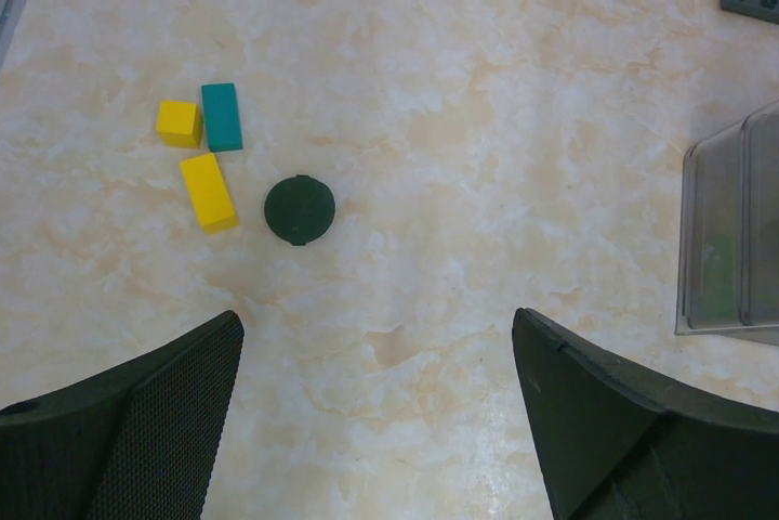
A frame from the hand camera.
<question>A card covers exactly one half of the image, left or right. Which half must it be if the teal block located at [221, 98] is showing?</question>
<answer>right</answer>
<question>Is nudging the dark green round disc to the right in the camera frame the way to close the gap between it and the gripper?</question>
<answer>yes</answer>
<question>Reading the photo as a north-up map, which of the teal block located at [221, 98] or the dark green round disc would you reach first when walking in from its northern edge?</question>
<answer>the teal block</answer>
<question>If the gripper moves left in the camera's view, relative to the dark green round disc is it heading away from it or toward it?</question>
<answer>toward it</answer>
